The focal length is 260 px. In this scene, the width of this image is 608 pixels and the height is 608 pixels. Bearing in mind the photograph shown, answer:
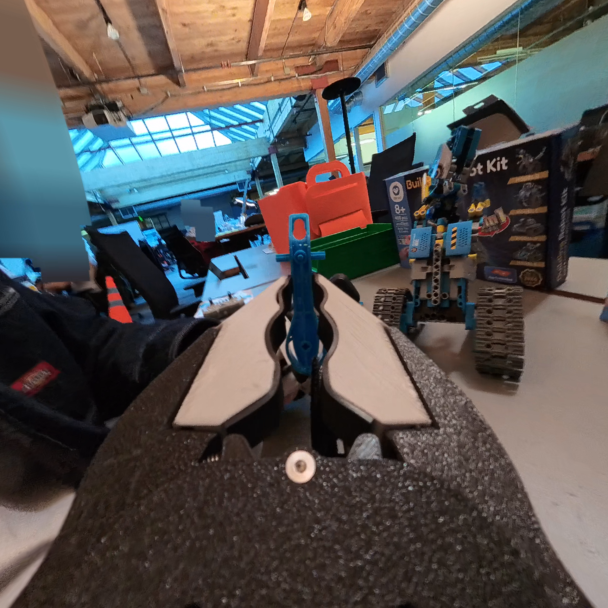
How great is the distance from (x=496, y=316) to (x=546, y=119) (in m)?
4.499

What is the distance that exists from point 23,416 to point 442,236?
0.460 m

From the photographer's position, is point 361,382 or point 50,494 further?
point 50,494

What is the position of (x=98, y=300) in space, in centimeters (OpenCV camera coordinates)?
(-224.6, -3.3, 278.2)

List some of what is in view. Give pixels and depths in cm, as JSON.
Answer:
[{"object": "orange case", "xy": [329, 200], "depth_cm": 82.6}, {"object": "kit box", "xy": [526, 213], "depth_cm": 38.6}, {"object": "green bin", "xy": [355, 253], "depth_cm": 66.4}]

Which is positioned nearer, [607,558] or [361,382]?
[361,382]

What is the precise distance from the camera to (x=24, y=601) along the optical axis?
0.129 feet

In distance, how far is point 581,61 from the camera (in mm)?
2718

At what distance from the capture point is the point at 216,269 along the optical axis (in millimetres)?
1171

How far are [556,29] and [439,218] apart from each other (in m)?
4.916

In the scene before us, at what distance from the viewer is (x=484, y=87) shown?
3.596 meters

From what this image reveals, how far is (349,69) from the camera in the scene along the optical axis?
486.8 centimetres

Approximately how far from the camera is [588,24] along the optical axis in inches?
103.82

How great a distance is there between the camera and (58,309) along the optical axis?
349 millimetres

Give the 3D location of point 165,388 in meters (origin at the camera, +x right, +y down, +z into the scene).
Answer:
(-0.039, 0.024, 0.072)

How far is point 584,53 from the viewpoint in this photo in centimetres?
269.0

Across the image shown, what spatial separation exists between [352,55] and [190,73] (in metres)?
2.954

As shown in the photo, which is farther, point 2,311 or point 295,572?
point 2,311
